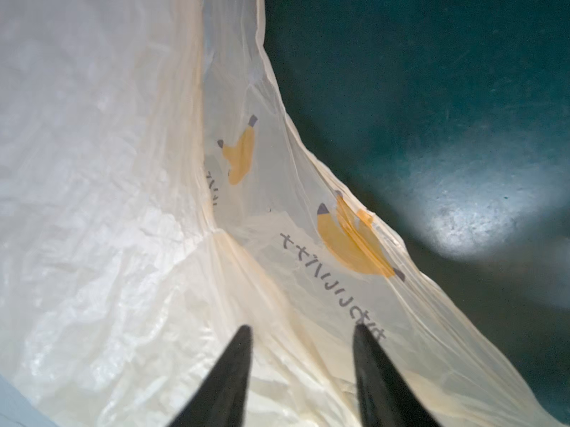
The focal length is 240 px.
Query: Looking at this photo, what's the depth of the point at 542,186?
[1] 0.15 m [2] 0.24 m [3] 0.38 m [4] 0.10 m
Result: 4
Query: Work out how far the point at 496,53 is from the camera's viewpoint.
[1] 0.02 m [2] 0.03 m [3] 0.09 m [4] 0.05 m
Result: 3
Query: I wonder if the point at 344,63 is further away from the camera than the point at 244,343.
[1] Yes [2] No
Result: 1
Query: Camera-to-point at 519,214 range?
[1] 0.04 m [2] 0.06 m [3] 0.11 m
Result: 3
